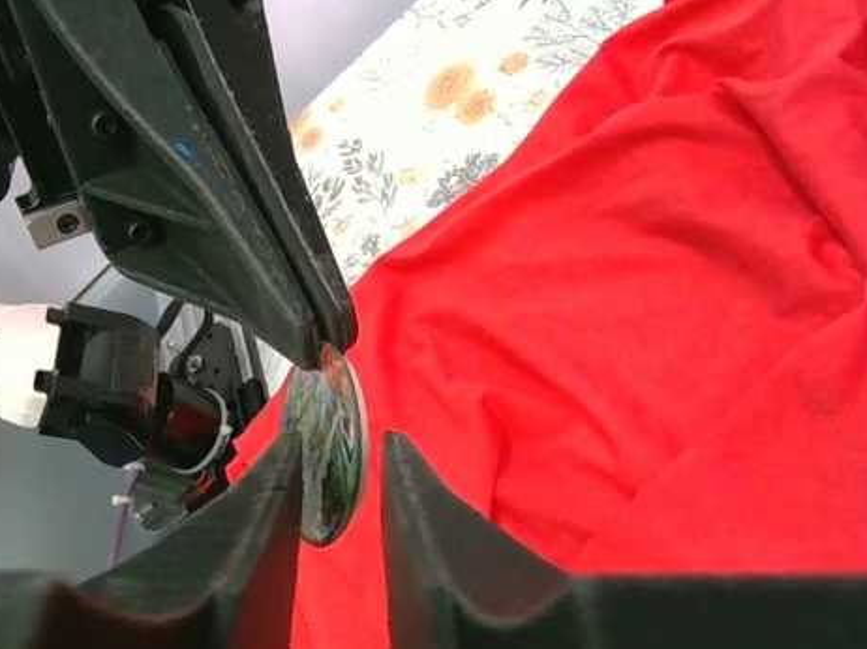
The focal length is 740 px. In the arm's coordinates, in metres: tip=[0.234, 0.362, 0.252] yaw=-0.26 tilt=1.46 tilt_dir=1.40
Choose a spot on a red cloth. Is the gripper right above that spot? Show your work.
Red cloth: pixel (661, 347)
Where the gripper would land: (341, 446)
Error right in the picture: about 0.018 m
Error up in the picture: about 0.128 m
Picture right, in the arm's axes = (cos(yaw), sin(yaw)) = (cos(-0.26), sin(-0.26)) = (0.966, -0.257)
Picture up, in the arm's axes = (-sin(yaw), cos(yaw)) = (0.257, 0.966)
Move = error right * picture right + error up * picture up = 0.018 * (0.966, -0.257) + 0.128 * (0.257, 0.966) = (0.050, 0.119) m
Goal = tip + move = (0.234, 0.362) + (0.050, 0.119) = (0.284, 0.481) m
Distance to move = sqrt(0.050^2 + 0.119^2) = 0.129 m
Lined up (within 0.02 m)? 0.129 >= 0.02, so no
